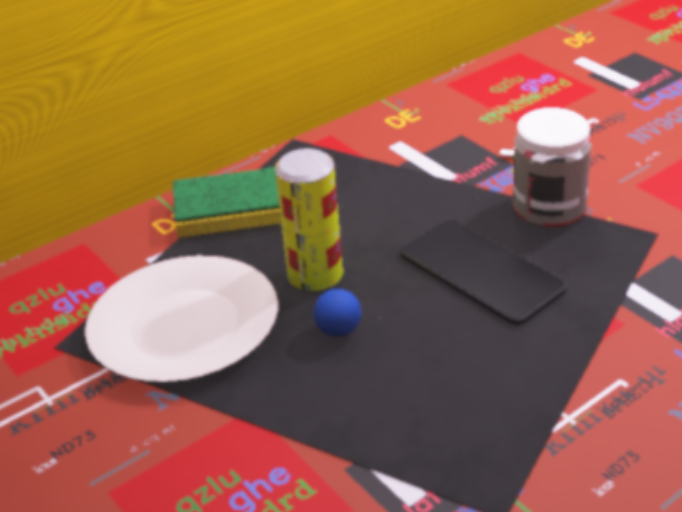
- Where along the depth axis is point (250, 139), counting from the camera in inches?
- 66.1in
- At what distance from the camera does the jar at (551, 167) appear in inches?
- 41.7in
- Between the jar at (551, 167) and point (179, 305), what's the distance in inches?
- 15.1in
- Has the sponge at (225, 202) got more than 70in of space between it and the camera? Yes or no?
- no
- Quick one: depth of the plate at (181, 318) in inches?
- 40.7in
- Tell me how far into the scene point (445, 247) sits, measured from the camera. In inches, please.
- 42.6in
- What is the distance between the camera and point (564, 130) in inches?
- 41.9in
